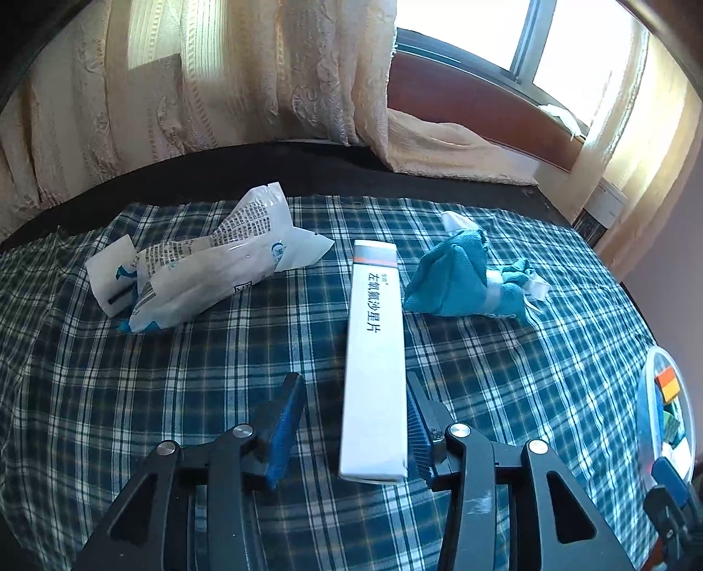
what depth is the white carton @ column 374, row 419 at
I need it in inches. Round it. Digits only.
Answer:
3
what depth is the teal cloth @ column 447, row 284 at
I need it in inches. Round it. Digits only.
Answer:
6
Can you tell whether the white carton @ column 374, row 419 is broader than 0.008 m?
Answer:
Yep
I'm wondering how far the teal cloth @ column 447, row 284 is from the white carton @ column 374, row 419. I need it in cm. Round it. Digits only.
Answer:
11
